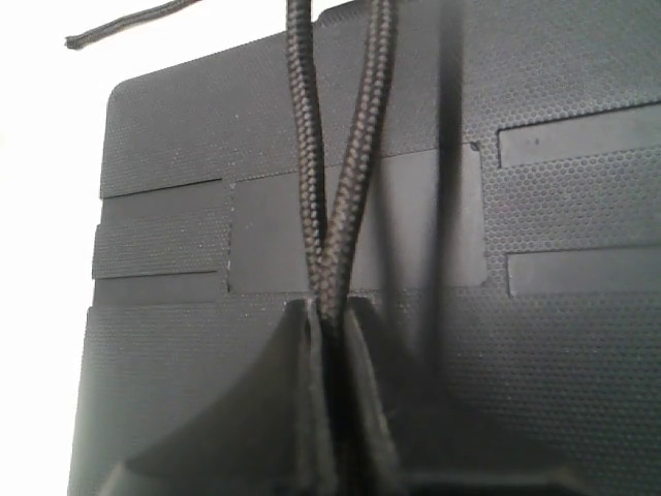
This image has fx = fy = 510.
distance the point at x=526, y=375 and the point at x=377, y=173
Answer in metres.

0.077 m

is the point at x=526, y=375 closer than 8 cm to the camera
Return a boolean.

false

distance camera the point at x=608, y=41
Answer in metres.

0.143 m

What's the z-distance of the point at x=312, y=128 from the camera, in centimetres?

12.6 cm

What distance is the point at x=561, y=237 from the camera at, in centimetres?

14.0 cm

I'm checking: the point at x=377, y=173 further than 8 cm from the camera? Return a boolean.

true

